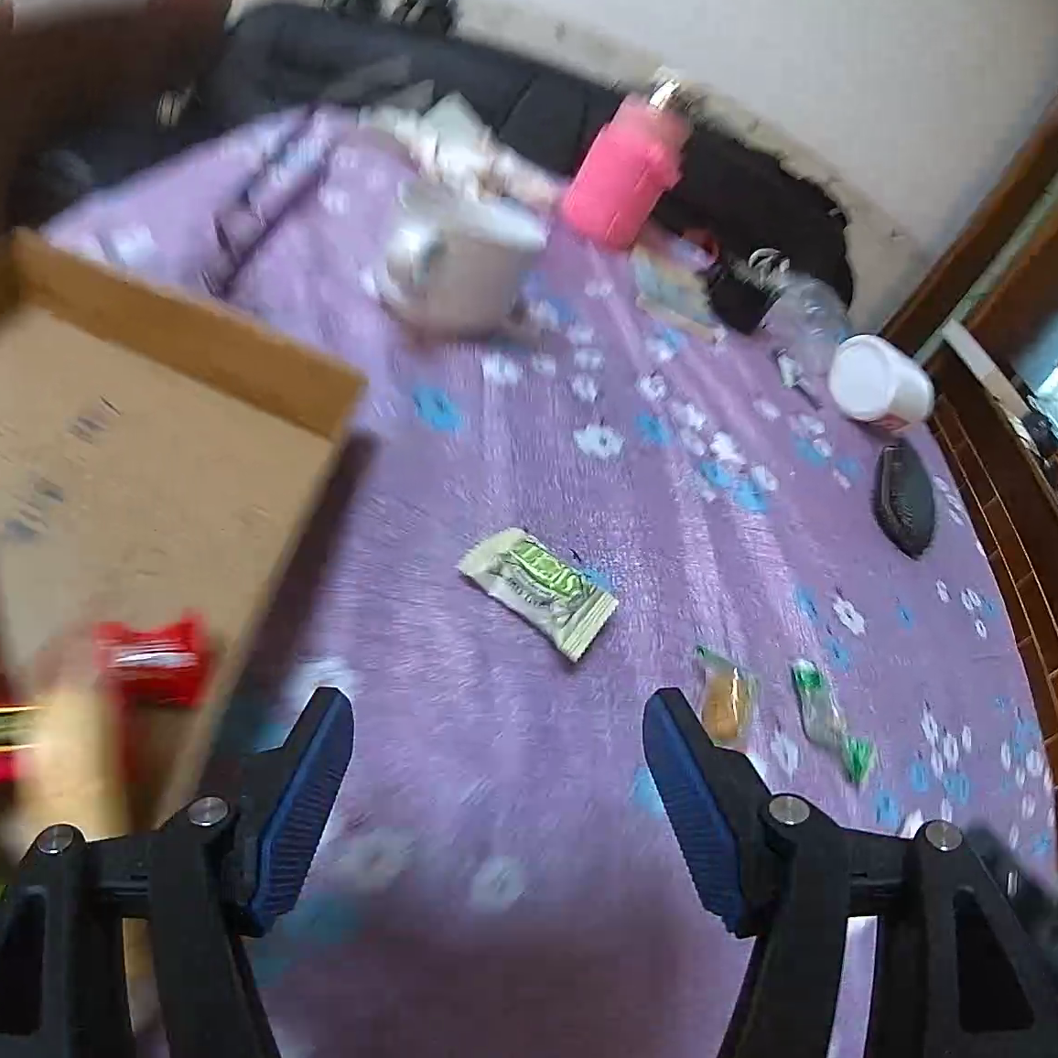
After rotating the image 360 degrees, is the orange packet located at <728, 707> on the left or right of the pale green packet located at <537, 591>?
Answer: Right
To stop the orange packet located at <728, 707> from being pushed sideways into the pale green packet located at <537, 591>, which side of the orange packet located at <728, 707> should a stopper go on, left or right, as the camera sees it?
Answer: Left
